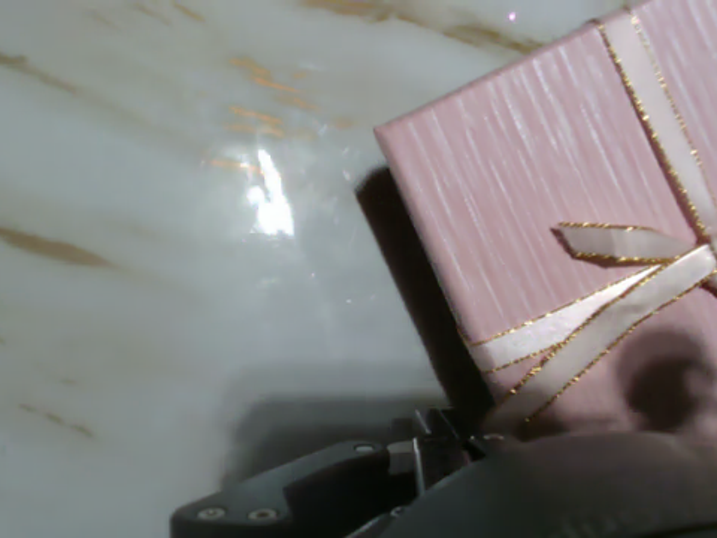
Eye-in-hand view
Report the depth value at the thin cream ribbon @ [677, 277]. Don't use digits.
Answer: Nineteen centimetres
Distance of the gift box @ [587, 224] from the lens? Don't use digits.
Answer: Nineteen centimetres
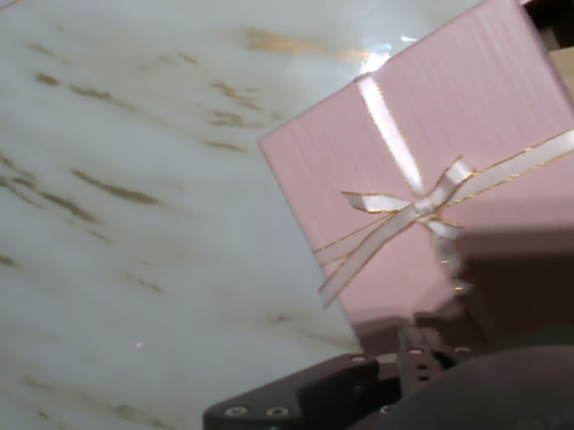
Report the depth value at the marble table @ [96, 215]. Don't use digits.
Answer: Forty centimetres
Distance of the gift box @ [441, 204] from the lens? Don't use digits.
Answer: Twenty-six centimetres
